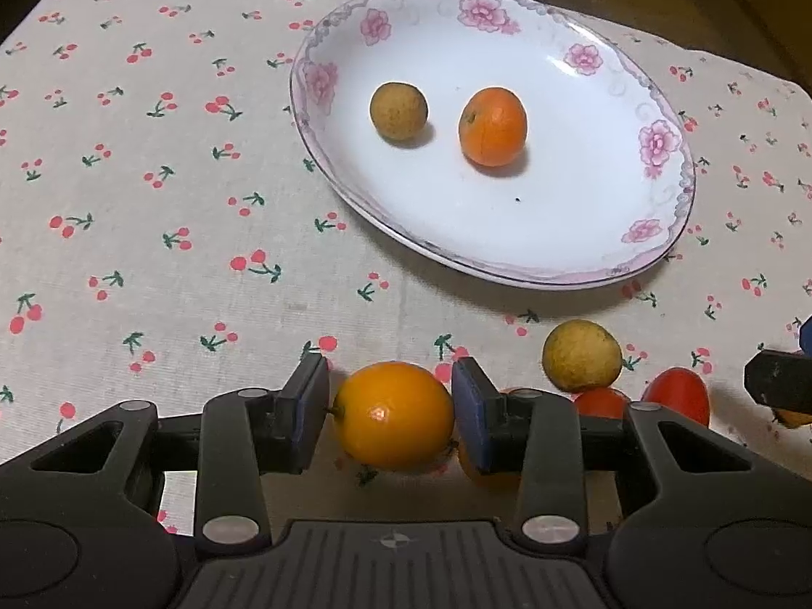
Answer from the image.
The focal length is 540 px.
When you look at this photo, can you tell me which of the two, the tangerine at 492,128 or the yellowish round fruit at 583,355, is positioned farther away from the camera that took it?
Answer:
tangerine
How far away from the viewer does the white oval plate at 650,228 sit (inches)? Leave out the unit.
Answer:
8
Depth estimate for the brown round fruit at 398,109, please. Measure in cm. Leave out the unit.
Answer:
23
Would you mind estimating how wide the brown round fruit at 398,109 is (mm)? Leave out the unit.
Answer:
26
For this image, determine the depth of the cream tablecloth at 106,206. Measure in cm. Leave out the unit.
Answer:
21
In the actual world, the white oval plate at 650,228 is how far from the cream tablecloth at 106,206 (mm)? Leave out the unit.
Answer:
230
